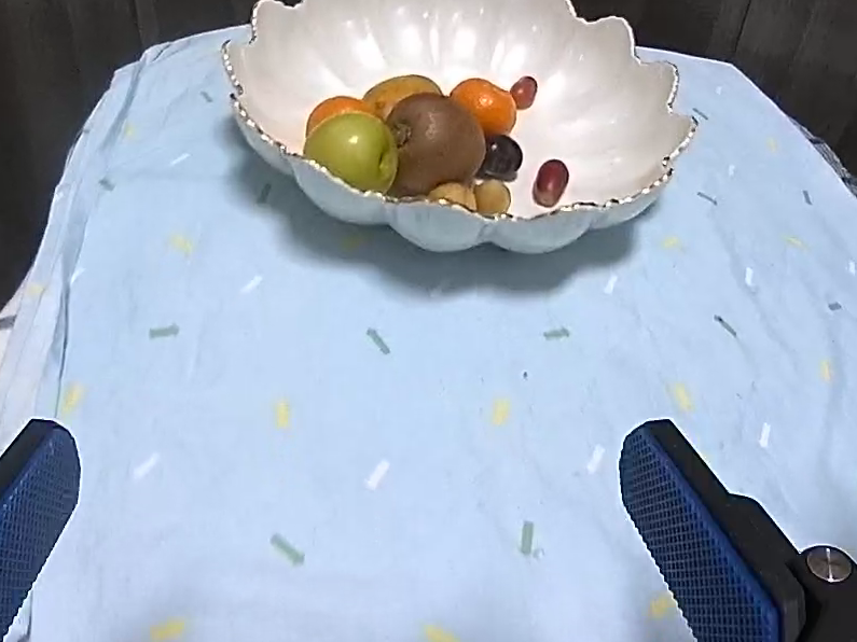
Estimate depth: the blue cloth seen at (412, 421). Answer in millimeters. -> 279 millimeters.
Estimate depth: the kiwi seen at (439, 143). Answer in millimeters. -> 340 millimeters.
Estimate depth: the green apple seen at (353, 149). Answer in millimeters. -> 317 millimeters.
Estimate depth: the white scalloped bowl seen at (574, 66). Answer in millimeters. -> 448 millimeters.
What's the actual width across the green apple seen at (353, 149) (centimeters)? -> 4.4 centimeters.
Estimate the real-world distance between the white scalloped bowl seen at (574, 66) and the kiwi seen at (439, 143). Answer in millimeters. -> 175 millimeters.
